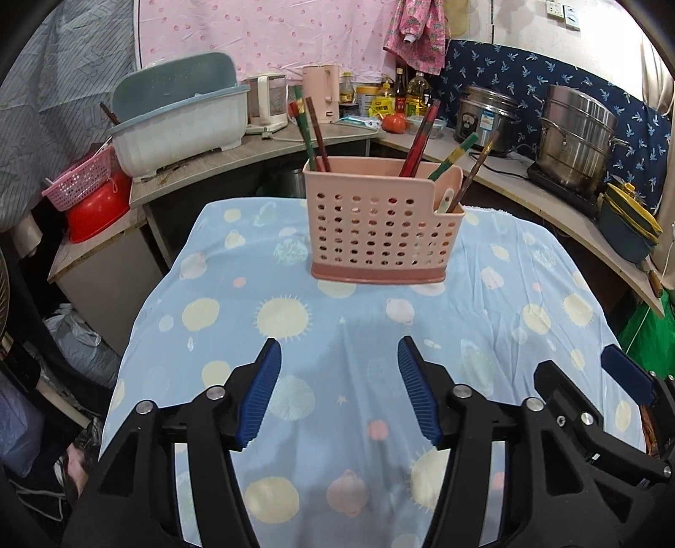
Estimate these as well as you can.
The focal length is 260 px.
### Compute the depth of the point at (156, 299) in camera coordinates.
30.7 centimetres

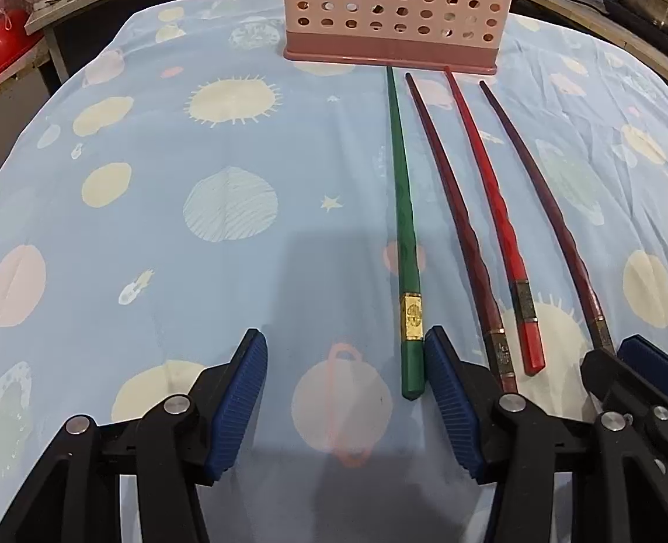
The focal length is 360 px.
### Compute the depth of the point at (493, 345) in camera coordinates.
12.7 centimetres

